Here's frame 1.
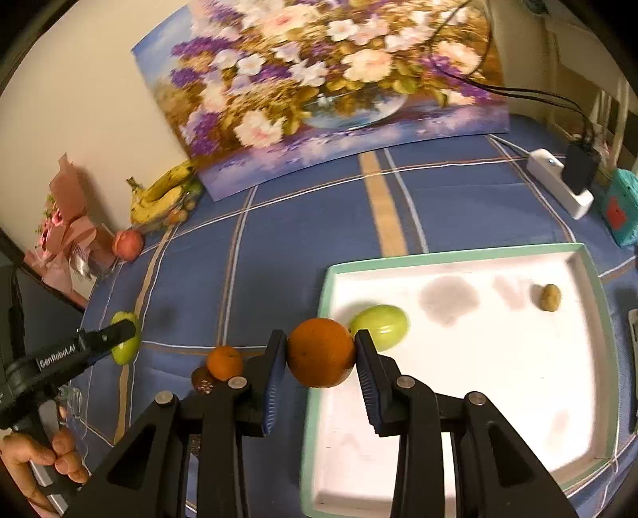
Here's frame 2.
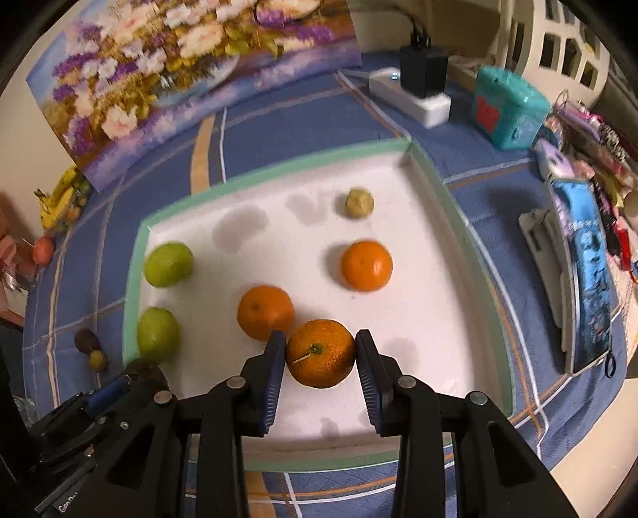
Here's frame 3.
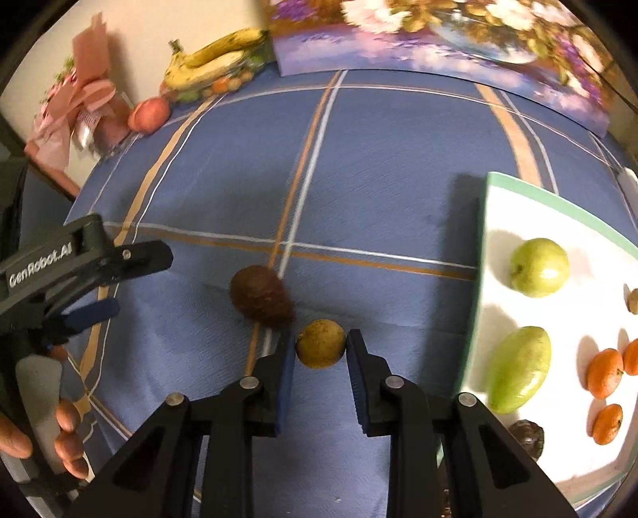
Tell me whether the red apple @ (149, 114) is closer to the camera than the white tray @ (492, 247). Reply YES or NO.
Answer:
NO
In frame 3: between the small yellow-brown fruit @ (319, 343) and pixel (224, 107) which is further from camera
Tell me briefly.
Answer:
Looks like pixel (224, 107).
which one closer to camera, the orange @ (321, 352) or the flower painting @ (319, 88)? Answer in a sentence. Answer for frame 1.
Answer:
The orange is closest.
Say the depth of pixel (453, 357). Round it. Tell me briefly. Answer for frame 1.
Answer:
7 inches.
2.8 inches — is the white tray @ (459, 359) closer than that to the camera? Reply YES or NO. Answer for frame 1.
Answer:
NO
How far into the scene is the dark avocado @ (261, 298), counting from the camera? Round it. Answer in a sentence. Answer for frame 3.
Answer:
That's 5 inches.
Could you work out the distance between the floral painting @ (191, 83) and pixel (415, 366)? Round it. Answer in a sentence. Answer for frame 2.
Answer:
I get 19 inches.
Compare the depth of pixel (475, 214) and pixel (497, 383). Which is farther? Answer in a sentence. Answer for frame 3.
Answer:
Pixel (475, 214) is the more distant one.
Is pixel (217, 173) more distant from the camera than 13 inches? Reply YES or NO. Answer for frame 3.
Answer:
NO
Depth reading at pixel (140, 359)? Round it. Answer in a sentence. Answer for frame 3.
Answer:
I'd estimate 7 inches.
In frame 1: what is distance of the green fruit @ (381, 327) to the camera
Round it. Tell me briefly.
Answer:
7 inches.
